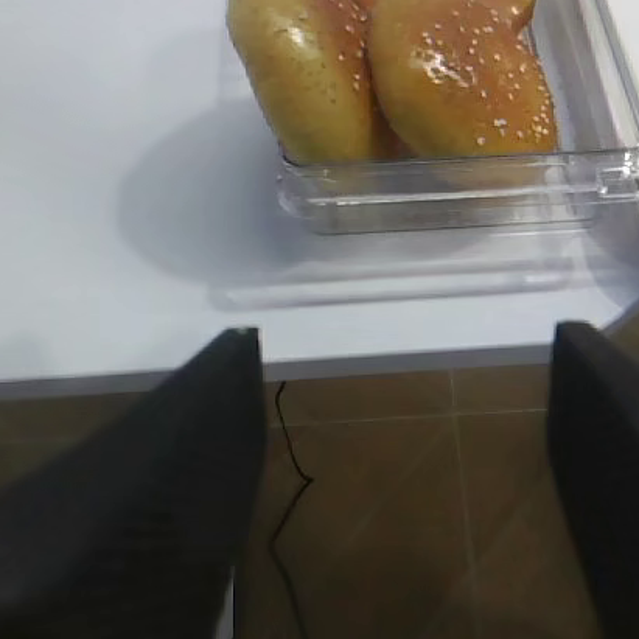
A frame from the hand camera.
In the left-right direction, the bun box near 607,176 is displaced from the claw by 7.6 centimetres right.
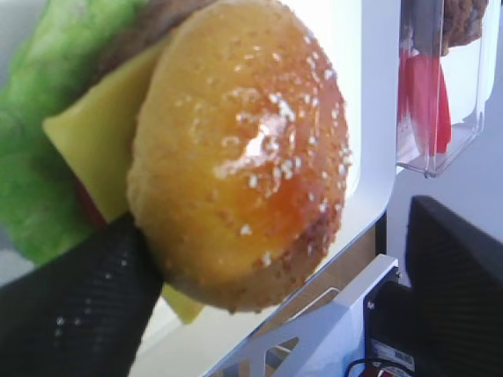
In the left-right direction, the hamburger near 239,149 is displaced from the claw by 1.1 centimetres left.
